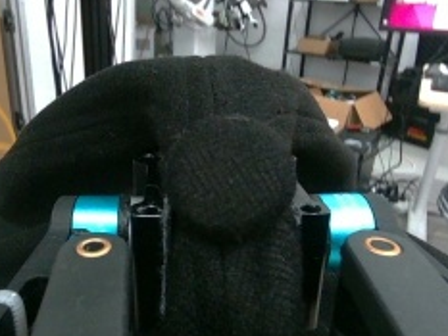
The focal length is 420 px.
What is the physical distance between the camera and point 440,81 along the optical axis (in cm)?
150.6

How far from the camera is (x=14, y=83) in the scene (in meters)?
1.88

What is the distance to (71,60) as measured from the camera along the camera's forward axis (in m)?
1.47

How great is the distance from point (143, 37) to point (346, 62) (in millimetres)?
1527

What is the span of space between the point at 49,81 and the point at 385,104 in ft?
6.95

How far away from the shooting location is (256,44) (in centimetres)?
353.4

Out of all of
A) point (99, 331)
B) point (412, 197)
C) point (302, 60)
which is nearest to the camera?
point (99, 331)

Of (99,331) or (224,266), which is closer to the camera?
(99,331)

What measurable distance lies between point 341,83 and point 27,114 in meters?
2.34

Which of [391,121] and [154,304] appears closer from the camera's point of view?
[154,304]

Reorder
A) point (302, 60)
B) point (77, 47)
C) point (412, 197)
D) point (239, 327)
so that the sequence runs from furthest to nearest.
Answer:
point (302, 60) > point (412, 197) > point (77, 47) > point (239, 327)

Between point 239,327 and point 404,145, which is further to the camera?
point 404,145

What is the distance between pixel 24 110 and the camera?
1.93 m

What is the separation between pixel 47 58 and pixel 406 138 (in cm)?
226.7

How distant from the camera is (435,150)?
1756mm

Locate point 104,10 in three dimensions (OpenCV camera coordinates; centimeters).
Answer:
(-40.4, -53.6, 136.5)

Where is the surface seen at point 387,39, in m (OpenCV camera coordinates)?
(1.039, -0.832, 2.825)

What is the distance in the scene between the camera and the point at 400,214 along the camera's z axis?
1.91 m

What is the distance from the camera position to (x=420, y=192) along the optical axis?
1838mm

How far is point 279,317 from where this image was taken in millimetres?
80

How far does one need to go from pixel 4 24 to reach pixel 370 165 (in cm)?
173.9

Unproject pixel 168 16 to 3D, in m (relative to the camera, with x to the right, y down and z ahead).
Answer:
(-0.413, -1.120, 3.025)
